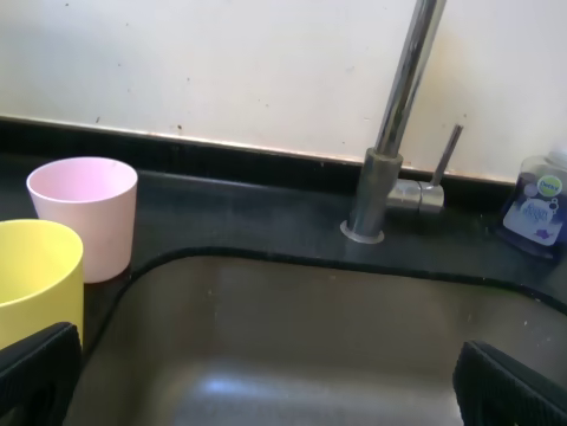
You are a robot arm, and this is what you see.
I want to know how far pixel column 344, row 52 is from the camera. Pixel column 344, row 52 sits about 0.421 meters away.
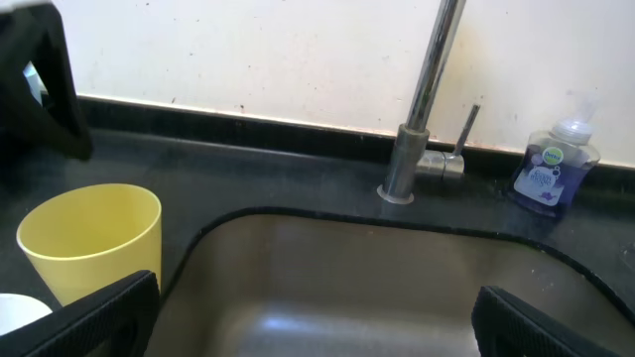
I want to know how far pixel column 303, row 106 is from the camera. Pixel column 303, row 106 sits about 0.457 meters away.
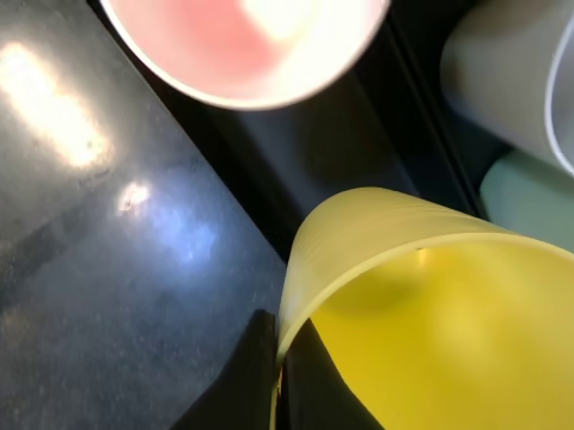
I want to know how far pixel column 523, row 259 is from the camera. Pixel column 523, row 259 sits about 0.113 meters away.
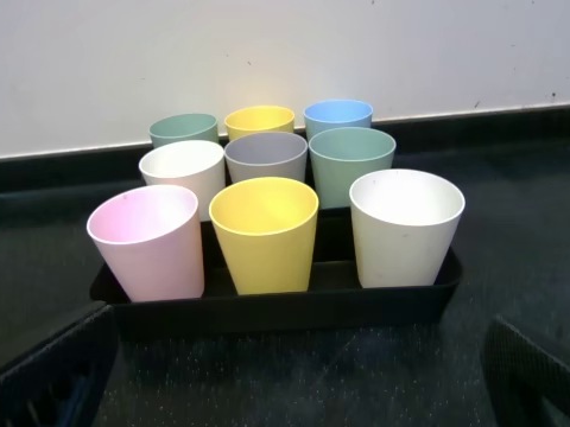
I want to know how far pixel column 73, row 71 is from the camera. Pixel column 73, row 71 sits about 0.443 meters away.
